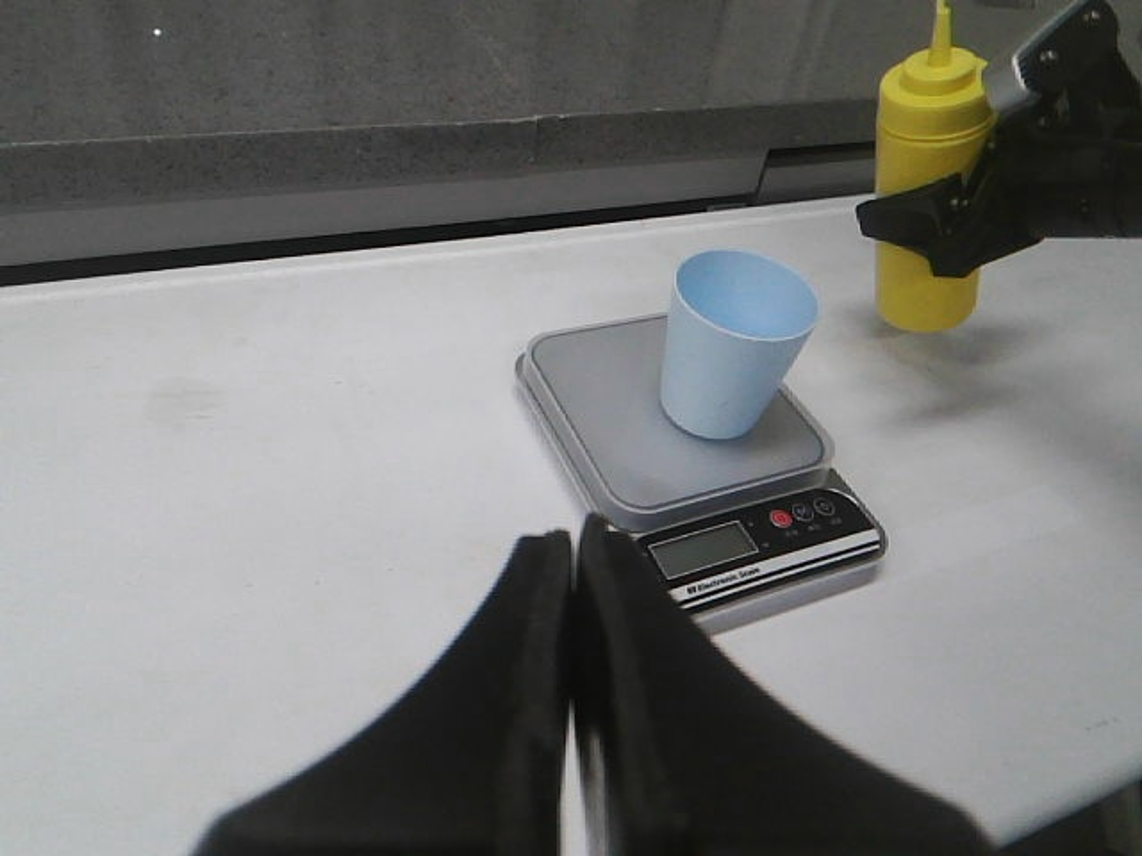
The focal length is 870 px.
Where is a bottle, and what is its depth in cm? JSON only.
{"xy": [934, 115], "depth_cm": 46.8}
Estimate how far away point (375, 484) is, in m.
0.473
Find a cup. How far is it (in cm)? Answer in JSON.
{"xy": [743, 311], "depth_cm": 47.9}
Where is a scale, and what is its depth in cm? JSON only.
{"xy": [752, 526], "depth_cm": 45.8}
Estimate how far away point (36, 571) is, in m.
0.408
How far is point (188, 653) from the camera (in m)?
0.388
